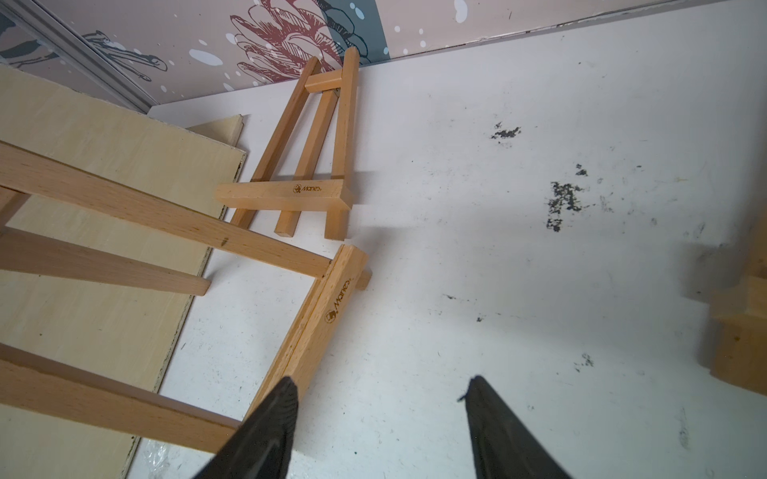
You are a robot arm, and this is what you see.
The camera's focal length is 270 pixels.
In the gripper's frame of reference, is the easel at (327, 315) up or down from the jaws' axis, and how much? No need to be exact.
0.06 m down.

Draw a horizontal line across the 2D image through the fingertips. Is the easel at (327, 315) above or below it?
Above.

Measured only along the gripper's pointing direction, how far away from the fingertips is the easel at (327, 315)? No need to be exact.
0.10 m.

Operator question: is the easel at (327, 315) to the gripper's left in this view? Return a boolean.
True

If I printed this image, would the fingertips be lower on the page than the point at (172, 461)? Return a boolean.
False.

